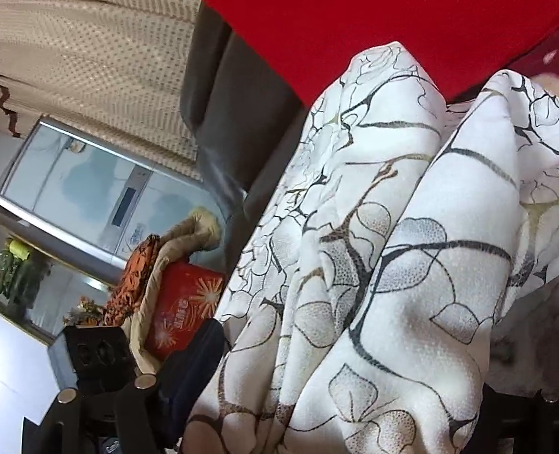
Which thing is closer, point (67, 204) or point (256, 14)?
point (256, 14)

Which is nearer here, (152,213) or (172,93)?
(172,93)

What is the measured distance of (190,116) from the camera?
0.791 m

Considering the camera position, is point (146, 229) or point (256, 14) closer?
point (256, 14)

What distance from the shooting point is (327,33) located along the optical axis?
1.056ft

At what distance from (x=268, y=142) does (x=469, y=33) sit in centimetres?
45.9

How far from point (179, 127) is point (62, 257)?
2.999 ft

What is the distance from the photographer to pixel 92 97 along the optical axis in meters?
0.963

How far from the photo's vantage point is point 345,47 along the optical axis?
314 millimetres

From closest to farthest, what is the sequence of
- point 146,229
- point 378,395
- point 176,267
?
point 378,395, point 176,267, point 146,229

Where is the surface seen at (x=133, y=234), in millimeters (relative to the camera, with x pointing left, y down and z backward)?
(616, 25, -1118)

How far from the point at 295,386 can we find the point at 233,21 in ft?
1.810

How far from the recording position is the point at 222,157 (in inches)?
31.24

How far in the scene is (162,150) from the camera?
3.928ft

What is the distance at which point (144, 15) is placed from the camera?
2.101 ft

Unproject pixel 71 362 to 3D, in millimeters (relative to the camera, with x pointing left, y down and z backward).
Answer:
(167, 102, -169)

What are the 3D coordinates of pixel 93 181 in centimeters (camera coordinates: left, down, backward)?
(83.4, -21.3, -110.1)

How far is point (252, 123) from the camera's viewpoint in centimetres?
59.5

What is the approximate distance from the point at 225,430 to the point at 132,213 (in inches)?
48.72

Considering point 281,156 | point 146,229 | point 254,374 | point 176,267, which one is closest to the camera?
point 254,374

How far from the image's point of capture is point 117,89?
920mm

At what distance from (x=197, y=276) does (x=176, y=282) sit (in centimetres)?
6.6

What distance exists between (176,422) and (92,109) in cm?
138.6
